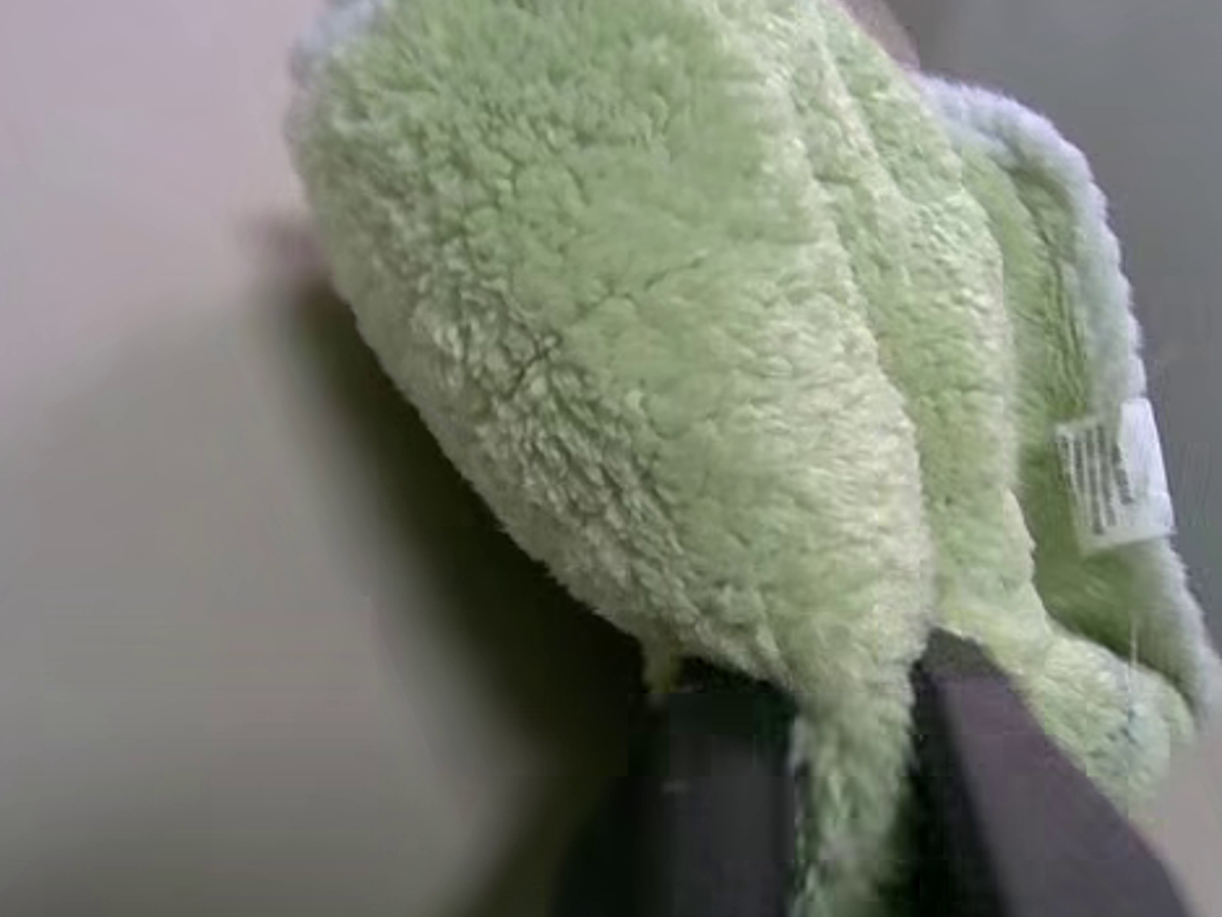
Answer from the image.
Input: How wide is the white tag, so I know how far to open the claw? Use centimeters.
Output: Probably around 1.2 centimetres.
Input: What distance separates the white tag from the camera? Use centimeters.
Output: Somewhere near 13.4 centimetres.
